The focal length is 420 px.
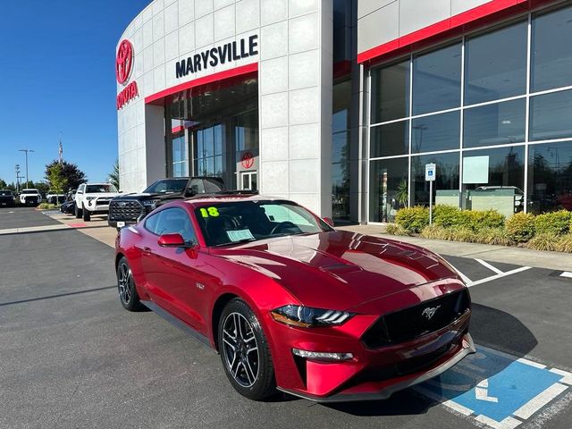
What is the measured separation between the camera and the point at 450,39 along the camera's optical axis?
45.6 feet

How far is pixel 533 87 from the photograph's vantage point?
12086 millimetres

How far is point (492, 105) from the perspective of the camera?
42.5 feet

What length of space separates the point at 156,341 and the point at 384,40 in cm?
1408

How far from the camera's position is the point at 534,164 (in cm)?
1188

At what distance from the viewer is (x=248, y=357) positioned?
303 cm

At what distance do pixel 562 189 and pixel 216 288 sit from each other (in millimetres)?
11550

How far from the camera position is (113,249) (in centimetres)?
1121

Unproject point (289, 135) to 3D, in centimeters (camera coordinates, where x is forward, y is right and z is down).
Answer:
(1616, 12, -306)

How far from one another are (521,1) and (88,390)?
13.4 m

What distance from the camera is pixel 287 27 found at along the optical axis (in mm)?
16062

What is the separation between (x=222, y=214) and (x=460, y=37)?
12772 millimetres

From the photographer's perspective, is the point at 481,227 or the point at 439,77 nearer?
the point at 481,227

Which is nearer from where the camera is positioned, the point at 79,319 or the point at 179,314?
the point at 179,314

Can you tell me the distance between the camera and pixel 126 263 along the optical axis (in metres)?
5.48

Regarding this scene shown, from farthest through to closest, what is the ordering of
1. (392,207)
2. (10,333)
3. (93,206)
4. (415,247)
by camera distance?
(93,206) > (392,207) > (10,333) > (415,247)

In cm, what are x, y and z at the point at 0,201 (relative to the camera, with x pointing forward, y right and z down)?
(4506, -3083, -140)

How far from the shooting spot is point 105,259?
969cm

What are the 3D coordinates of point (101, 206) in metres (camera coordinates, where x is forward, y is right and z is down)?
(19.62, -8.68, -0.36)

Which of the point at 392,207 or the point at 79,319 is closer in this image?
the point at 79,319

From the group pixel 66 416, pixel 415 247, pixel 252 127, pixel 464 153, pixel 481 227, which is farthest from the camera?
pixel 252 127

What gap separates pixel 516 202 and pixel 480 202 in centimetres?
103

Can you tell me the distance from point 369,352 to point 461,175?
12.4 meters
